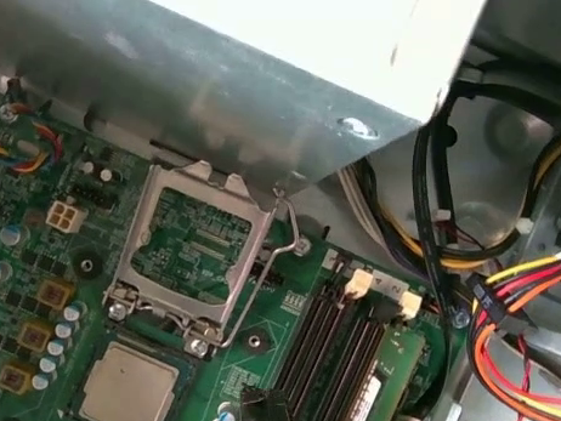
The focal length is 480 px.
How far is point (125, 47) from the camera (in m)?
0.085
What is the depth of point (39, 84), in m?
0.187
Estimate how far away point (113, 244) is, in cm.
19.9
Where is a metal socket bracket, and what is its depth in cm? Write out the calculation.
Location: (190, 180)
Endpoints: (132, 223), (252, 265)
Span in the image = √((252 - 132)² + (265 - 223)²) = 127 px
True span ≈ 4.7 cm
Distance from the camera = focal length · true span / span in the image = 480 · 4.7 / 127 = 17.8 cm
